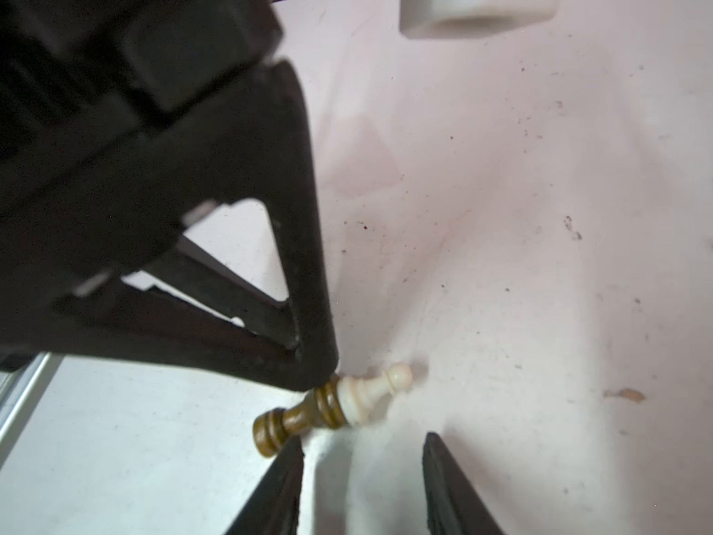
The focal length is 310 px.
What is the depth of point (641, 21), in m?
0.18
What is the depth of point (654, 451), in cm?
8.8
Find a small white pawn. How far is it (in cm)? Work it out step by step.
Position in the image: (360, 393)
Opposite edges: (340, 404), (410, 386)
Apparent size = √((410 - 340)² + (404 - 386)²) = 72 px
Real size ≈ 2.5 cm
Distance = focal length × real size / apparent size = 310 × 2.5 / 72 = 10.8 cm
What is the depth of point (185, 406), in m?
0.13
